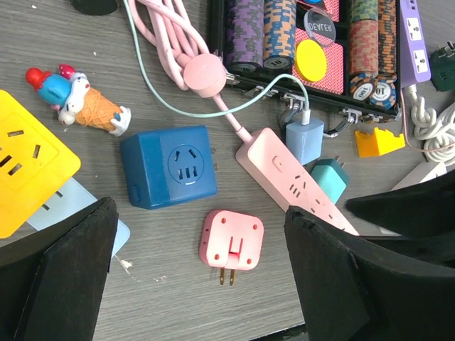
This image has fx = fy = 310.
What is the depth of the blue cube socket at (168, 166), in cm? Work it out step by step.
Real span: about 5.8 cm
Endpoints: (162, 129), (175, 204)
Span in the image = sqrt((175 - 162)^2 + (204 - 129)^2) = 76 px
Distance = focal length * real span / span in the image = 310 * 5.8 / 76 = 23.7 cm
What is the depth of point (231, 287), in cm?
32.6
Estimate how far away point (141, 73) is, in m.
0.287
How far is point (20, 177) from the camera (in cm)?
16.4
